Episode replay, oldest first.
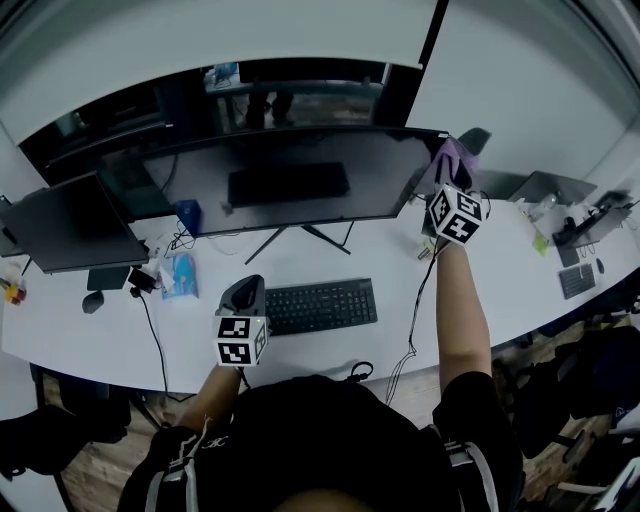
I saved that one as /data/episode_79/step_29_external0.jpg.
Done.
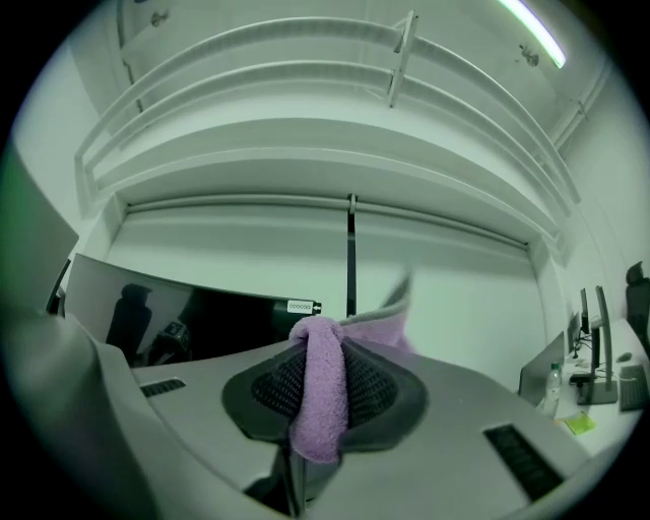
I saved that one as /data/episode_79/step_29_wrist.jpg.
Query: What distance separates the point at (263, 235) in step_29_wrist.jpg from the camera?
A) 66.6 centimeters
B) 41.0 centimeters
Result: A
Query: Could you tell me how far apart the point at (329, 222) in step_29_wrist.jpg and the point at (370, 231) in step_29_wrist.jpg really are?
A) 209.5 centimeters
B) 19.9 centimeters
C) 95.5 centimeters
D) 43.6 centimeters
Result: B
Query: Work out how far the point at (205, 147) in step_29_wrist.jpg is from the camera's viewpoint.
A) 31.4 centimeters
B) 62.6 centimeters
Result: B
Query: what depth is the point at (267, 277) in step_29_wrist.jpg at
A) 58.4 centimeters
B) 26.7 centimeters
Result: A
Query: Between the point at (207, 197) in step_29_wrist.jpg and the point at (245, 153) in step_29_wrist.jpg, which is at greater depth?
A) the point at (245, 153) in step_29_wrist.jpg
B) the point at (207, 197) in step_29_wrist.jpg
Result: B
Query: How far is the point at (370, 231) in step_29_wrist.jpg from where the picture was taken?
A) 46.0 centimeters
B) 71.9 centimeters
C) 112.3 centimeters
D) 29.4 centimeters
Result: B
